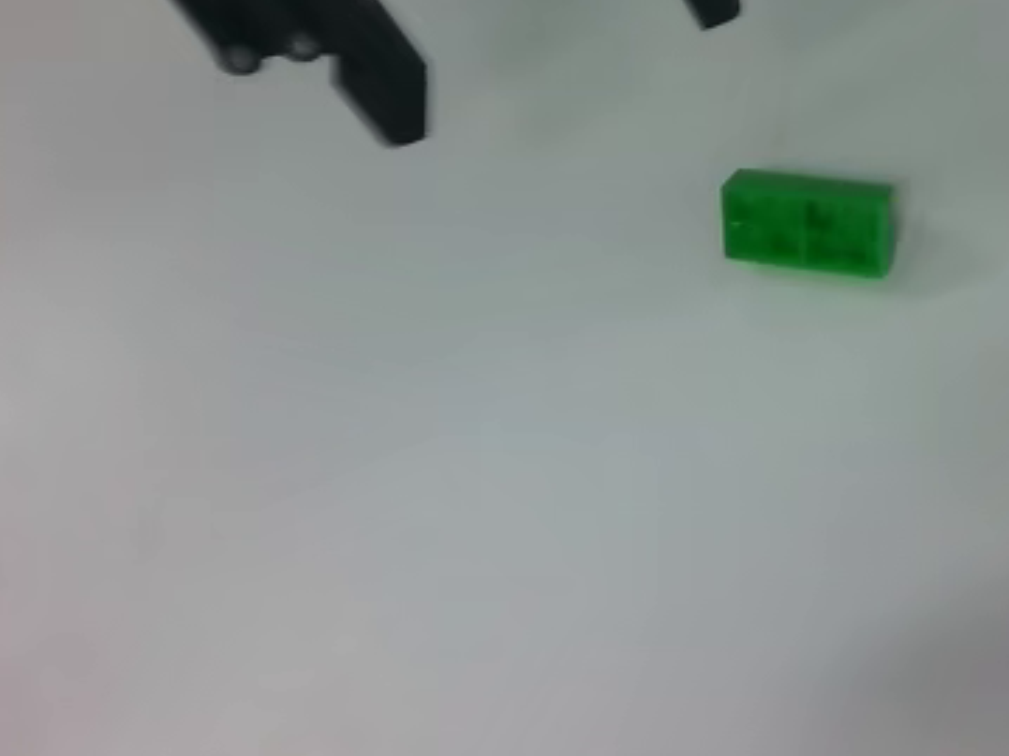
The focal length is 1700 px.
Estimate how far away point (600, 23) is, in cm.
37.4
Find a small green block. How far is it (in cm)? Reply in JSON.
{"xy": [782, 217], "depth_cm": 32.3}
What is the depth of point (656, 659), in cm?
29.8
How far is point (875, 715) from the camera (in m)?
0.282
